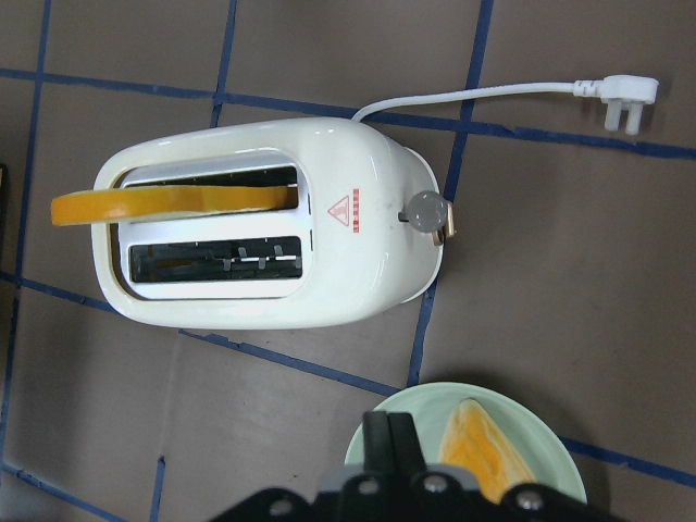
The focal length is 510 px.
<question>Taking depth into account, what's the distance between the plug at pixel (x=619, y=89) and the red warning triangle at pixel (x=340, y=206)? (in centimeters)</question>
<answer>Roughly 23.0cm</answer>
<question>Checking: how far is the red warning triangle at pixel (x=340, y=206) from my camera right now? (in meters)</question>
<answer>Roughly 0.292m</answer>
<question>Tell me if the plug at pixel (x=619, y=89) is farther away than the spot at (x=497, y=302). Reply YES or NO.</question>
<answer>NO</answer>
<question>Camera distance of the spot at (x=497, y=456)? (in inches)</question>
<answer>Roughly 15.4in</answer>
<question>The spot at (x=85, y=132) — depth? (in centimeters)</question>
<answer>Roughly 55.5cm</answer>
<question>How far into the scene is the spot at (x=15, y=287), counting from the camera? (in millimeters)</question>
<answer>Roughly 602mm</answer>
